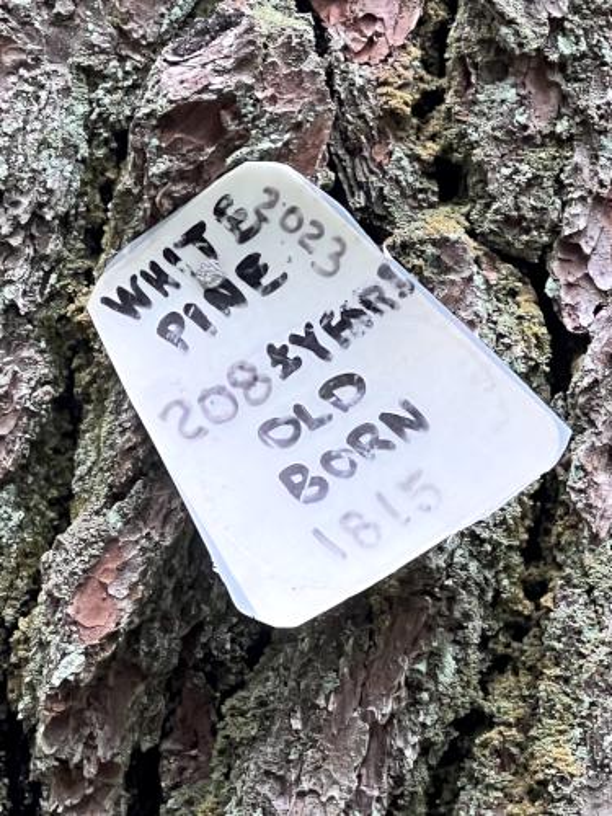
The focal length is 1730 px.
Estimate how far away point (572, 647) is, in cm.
43.4
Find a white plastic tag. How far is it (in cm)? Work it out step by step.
Pixel: (310, 394)
Edges: (154, 230), (444, 537)
Apparent span = sqrt((444 - 154)^2 + (537 - 230)^2) = 422 px
Actual span ≈ 10.5 cm
Distance from the camera = focal length * actual span / apparent span = 1730 * 10.5 / 422 = 43.0 cm
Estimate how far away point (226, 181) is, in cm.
43.1
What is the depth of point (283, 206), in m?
0.43
